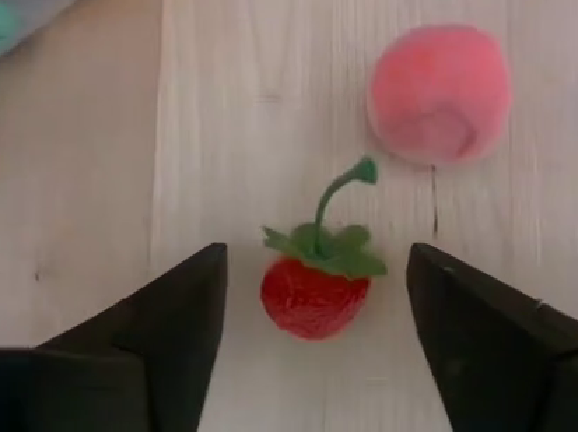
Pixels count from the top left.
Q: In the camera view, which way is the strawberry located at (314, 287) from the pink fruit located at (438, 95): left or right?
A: Left.
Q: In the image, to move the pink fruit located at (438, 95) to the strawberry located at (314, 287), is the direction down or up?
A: Down.
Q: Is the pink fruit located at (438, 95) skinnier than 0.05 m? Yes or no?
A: Yes.
